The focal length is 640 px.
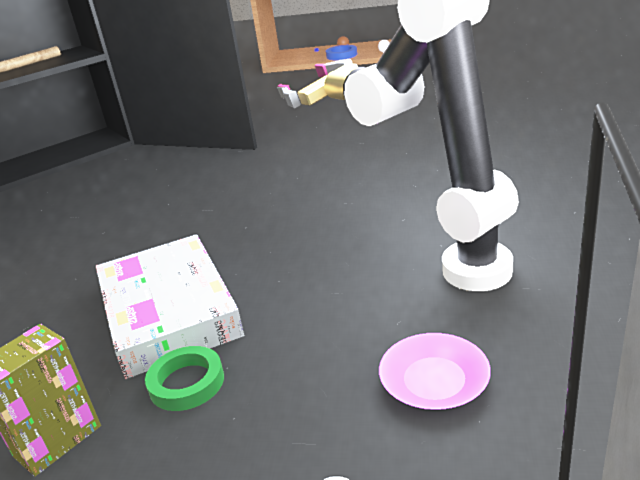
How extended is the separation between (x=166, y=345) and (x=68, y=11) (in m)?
1.233

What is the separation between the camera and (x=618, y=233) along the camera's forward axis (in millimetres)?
1134

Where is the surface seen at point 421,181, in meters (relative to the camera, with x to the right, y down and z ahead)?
(0.224, -0.129, 1.407)

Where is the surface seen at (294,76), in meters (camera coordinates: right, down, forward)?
(-0.089, -0.570, 2.225)

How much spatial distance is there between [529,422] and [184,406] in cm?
46.0

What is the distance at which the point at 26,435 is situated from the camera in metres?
0.799

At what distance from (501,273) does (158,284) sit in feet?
1.862

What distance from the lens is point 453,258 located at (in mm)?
1070

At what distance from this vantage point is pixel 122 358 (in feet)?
3.107

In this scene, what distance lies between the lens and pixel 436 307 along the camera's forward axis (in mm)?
1019

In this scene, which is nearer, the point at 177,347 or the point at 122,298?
the point at 177,347

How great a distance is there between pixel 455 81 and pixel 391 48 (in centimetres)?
11.4

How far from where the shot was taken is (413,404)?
2.690 feet

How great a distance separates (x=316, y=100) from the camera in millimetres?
1140

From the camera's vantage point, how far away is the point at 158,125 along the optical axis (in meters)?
1.765

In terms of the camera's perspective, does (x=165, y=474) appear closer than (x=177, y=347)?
Yes

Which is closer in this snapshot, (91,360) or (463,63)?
(463,63)
